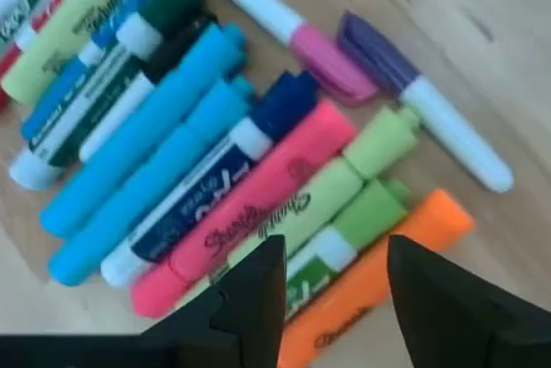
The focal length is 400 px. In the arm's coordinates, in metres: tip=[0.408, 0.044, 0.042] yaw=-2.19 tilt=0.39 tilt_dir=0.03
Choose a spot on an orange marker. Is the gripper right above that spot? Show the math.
Orange marker: at (365, 282)
Spot straight below the gripper: (354, 223)
Error right in the picture ≈ 0.005 m
Error up in the picture ≈ -0.022 m
Picture right, in the arm's axes = (cos(yaw), sin(yaw)) = (cos(-2.19), sin(-2.19)) = (-0.580, -0.814)
Picture up, in the arm's axes = (-sin(yaw), cos(yaw)) = (0.814, -0.580)
Move = error right × picture right + error up × picture up = 0.005 × (-0.580, -0.814) + (-0.022) × (0.814, -0.580) = (-0.021, 0.009) m
New position = tip + move = (0.408, 0.044) + (-0.021, 0.009) = (0.387, 0.053) m
Length of the move = √((-0.021)² + 0.009²) = 0.023 m
Lined up (within 0.02 m)? 0.023 ≥ 0.02, so no
